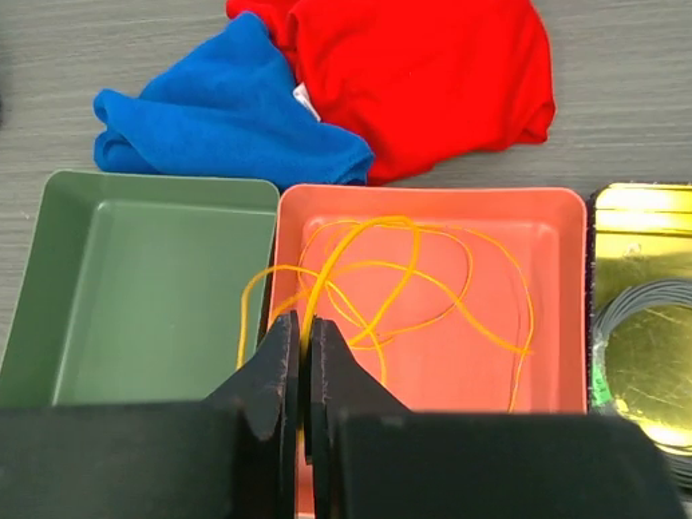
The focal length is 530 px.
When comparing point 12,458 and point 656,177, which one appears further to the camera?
point 656,177

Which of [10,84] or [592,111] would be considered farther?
[10,84]

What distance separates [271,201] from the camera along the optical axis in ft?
1.218

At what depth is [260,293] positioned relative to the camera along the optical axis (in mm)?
385

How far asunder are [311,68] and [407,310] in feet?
0.573

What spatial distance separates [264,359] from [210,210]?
316 millimetres

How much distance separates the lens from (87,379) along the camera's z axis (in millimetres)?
391

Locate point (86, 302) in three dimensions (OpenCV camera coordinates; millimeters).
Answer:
(-207, 35, 406)

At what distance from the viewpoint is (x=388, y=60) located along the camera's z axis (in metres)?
0.352

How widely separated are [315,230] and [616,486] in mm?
355

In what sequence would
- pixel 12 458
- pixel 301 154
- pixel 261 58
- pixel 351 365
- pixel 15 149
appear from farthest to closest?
pixel 15 149
pixel 261 58
pixel 301 154
pixel 351 365
pixel 12 458

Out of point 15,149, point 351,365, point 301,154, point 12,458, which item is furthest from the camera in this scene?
point 15,149

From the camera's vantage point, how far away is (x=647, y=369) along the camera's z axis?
1.079ft

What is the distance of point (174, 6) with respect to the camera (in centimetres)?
45.9

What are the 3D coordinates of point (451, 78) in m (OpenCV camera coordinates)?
(0.070, -0.120, 0.352)

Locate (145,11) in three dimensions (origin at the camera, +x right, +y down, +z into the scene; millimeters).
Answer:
(-181, -223, 464)

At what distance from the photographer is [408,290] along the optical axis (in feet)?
1.203

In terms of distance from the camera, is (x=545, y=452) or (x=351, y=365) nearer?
(x=545, y=452)

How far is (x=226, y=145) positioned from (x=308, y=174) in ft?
0.209

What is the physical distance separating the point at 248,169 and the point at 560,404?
0.249 m

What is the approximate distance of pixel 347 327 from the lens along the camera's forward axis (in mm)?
367

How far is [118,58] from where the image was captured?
457 mm

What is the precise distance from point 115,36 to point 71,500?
521 millimetres
